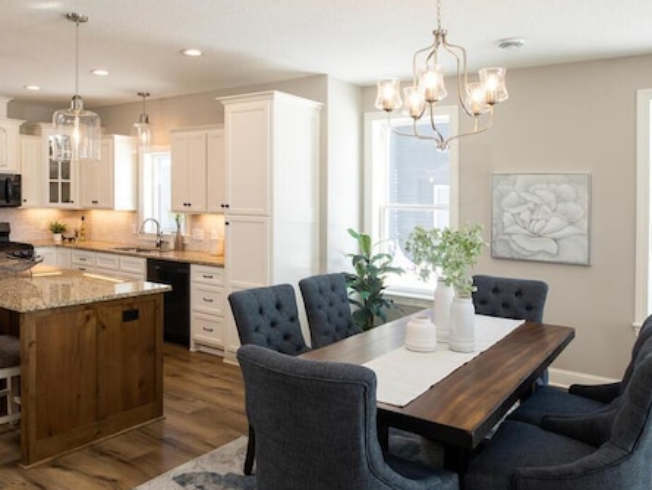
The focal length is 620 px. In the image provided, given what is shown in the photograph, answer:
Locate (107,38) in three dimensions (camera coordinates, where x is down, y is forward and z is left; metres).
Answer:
(-1.44, 4.35, 1.54)

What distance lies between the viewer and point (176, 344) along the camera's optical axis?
6.12 m

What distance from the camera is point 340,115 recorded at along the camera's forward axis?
5.73 meters

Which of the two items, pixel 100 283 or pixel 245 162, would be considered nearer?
pixel 100 283

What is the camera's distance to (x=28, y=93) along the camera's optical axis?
653cm

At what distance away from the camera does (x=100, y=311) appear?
137 inches

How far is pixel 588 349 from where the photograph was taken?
16.4 feet

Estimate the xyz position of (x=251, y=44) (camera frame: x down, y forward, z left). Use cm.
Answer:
(-145, 459, 55)

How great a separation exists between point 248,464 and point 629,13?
336 centimetres

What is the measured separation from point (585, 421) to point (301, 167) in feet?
11.2

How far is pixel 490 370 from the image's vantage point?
273cm

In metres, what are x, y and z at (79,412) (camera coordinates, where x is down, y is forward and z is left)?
(0.95, 3.41, 1.40)

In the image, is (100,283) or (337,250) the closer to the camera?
(100,283)

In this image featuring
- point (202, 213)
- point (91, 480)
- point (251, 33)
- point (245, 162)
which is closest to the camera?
point (91, 480)

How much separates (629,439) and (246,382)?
1.23 meters

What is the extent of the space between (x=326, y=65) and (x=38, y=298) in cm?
301

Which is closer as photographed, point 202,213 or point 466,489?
point 466,489

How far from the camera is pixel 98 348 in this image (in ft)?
11.5

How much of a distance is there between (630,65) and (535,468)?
3663 millimetres

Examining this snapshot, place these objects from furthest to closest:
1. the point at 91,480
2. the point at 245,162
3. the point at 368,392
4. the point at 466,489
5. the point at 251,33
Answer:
the point at 245,162 > the point at 251,33 > the point at 91,480 > the point at 466,489 > the point at 368,392

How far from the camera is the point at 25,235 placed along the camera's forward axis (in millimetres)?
7291

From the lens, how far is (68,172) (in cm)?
732

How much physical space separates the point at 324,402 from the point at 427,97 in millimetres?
1721
